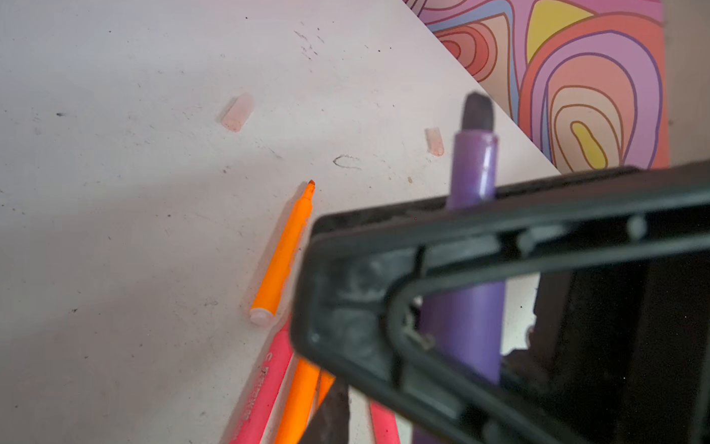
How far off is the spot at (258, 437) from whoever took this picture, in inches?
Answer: It's roughly 8.0 in from the lens.
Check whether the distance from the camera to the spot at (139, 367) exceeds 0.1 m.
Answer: Yes
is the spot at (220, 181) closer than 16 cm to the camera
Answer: No
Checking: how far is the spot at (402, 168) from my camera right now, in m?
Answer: Around 0.379 m.
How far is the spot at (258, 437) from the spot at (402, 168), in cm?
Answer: My estimate is 26.6 cm.
